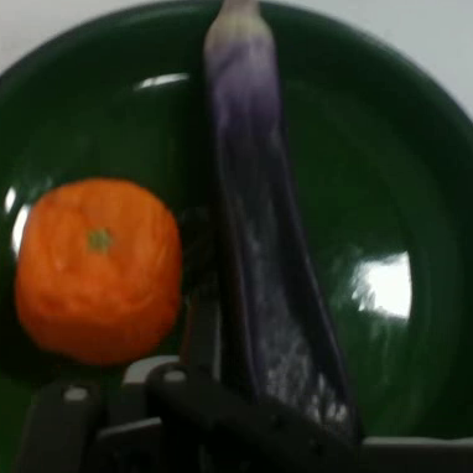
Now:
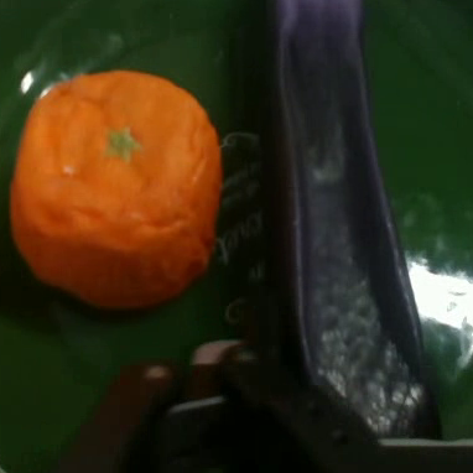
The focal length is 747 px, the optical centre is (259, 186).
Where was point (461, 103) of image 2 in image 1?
[369, 167]
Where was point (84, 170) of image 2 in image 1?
[72, 264]
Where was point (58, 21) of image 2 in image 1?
[36, 132]
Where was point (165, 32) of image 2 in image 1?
[124, 130]
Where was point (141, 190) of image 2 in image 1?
[117, 275]
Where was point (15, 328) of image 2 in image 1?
[25, 390]
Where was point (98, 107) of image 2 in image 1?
[77, 212]
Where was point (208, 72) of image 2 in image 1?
[163, 160]
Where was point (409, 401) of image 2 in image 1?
[338, 416]
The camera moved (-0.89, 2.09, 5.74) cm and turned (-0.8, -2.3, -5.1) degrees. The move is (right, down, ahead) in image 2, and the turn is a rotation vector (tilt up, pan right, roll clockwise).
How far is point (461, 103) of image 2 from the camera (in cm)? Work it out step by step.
In image 1: (369, 167)
Lens distortion: small
Corrected for the turn = (369, 167) rotated by (0.8, 2.3, 5.1) degrees = (402, 168)
Shift in y = 168 - 103 = 65 px
Pixels from centre = 168 - 186 = -18 px
Depth = (focal length * move down - pixels from centre * move ahead) / shift = (747 * 2.09 - (-18) * 5.74) / 65 = (1561.23 - (-103.32)) / 65 = 1664.55 / 65 = 25.6 cm
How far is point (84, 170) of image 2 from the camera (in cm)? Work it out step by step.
In image 1: (72, 264)
Lens distortion: small
Corrected for the turn = (72, 264) rotated by (0.8, 2.3, 5.1) degrees = (98, 237)
Shift in y = 237 - 170 = 67 px
Pixels from centre = 237 - 186 = 51 px
Depth = (focal length * move down - pixels from centre * move ahead) / shift = (747 * 2.09 - 51 * 5.74) / 67 = (1561.23 - 292.74) / 67 = 1268.49 / 67 = 18.9 cm
